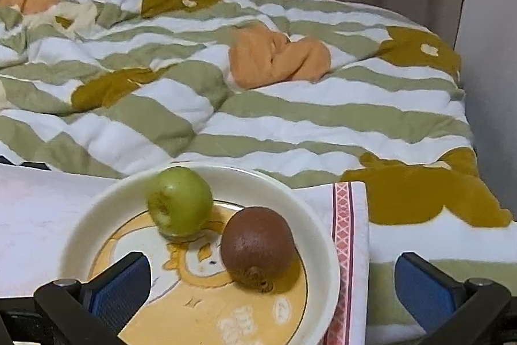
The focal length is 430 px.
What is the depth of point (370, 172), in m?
0.576
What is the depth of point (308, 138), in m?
0.728
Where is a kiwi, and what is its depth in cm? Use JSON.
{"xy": [258, 248], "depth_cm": 28.6}
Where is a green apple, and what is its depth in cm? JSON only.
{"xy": [178, 195], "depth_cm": 30.5}
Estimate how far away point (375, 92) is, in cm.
81.8
